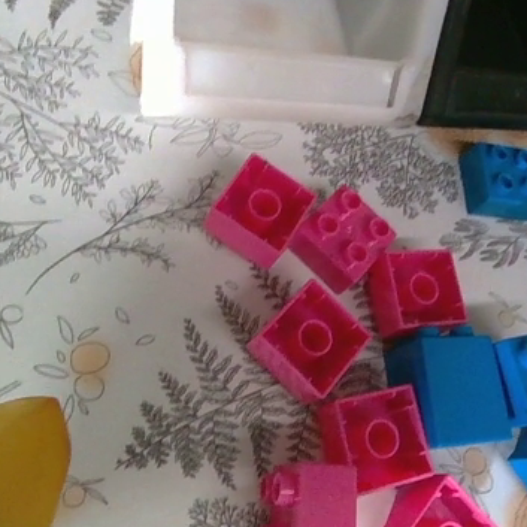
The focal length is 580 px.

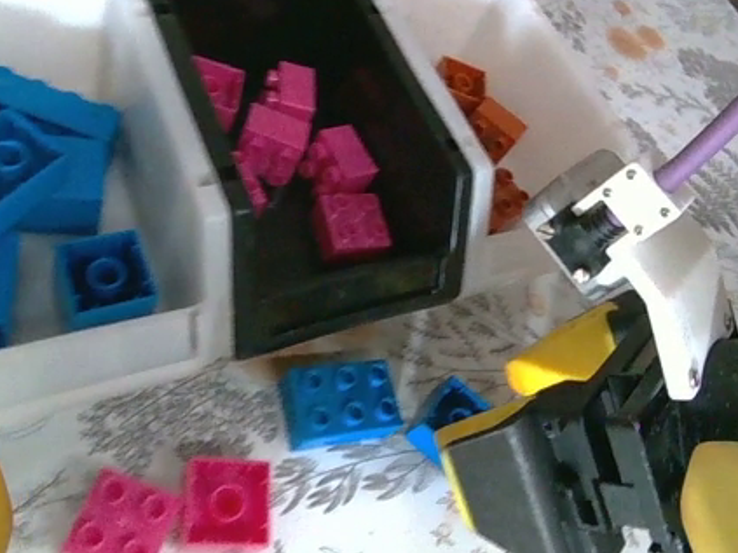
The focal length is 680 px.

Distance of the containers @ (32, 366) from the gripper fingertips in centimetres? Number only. 17.6
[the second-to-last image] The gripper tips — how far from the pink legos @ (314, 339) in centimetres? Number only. 12.0
